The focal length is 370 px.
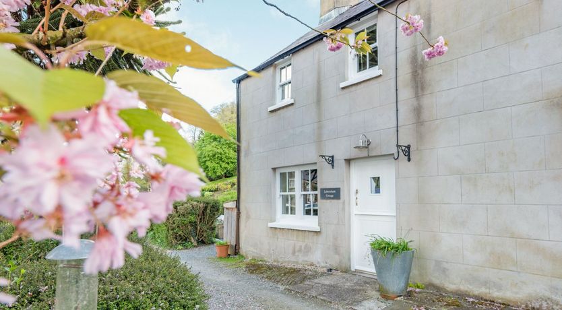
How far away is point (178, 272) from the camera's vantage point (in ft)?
11.1

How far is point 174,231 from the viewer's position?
1002 centimetres

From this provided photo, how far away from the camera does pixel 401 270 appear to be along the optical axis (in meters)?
4.52

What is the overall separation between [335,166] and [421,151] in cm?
158

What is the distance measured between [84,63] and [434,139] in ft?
13.4

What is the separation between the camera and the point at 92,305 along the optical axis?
4.36ft

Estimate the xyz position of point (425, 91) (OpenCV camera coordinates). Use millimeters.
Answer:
(1954, -861, 4965)

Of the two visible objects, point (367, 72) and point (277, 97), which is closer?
point (367, 72)

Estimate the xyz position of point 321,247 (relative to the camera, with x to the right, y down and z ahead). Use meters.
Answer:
(0.70, 1.60, 6.32)

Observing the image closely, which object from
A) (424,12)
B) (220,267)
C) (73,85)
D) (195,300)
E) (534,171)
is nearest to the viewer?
(73,85)

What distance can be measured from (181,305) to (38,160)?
3.03 metres

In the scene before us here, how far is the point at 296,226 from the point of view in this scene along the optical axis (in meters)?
6.84

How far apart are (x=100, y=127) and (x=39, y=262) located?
4.21 m

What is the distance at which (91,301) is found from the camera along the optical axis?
133 centimetres

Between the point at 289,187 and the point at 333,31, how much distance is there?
17.4 ft

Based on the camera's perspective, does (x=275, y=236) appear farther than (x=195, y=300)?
Yes

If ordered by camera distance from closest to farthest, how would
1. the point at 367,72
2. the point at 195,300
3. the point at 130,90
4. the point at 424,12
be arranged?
the point at 130,90, the point at 195,300, the point at 424,12, the point at 367,72

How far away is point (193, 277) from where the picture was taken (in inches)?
135

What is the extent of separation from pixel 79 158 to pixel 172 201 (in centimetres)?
17

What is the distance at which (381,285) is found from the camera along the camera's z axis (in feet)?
15.2

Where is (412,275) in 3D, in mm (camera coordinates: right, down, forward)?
(1768, 1615, 4930)

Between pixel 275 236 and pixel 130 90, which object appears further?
pixel 275 236

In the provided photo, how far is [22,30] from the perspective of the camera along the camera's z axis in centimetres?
310
